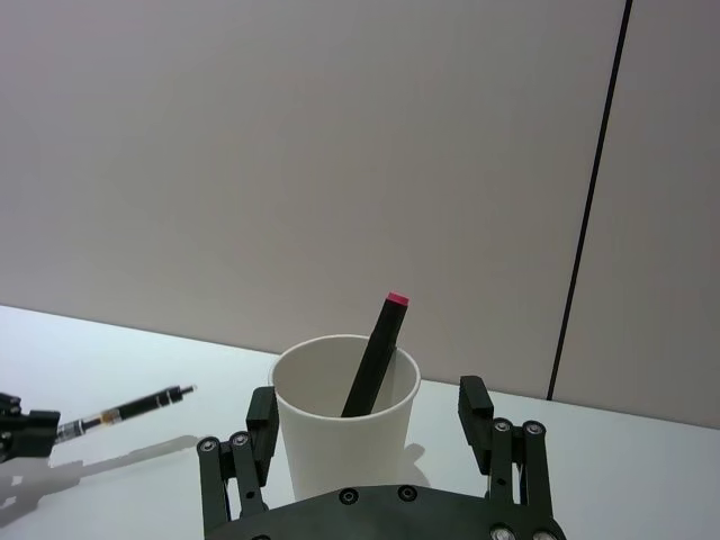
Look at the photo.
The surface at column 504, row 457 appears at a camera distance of thirteen centimetres.
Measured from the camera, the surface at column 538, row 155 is thirty-five centimetres away.
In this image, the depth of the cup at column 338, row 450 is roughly twenty-three centimetres.
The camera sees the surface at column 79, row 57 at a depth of forty-three centimetres.
